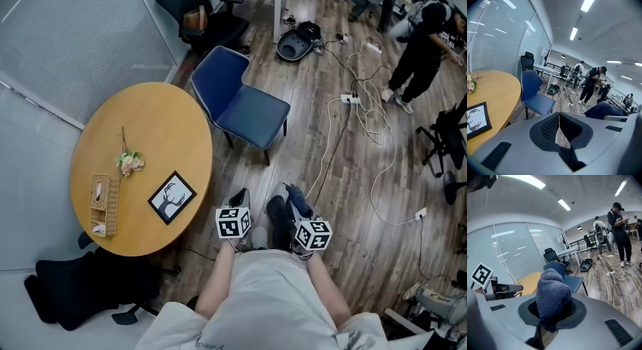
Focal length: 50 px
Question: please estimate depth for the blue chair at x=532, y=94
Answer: About 0.78 m.

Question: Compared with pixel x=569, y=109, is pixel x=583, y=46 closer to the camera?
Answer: No.

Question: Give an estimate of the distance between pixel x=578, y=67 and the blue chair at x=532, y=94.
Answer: About 2.79 m.

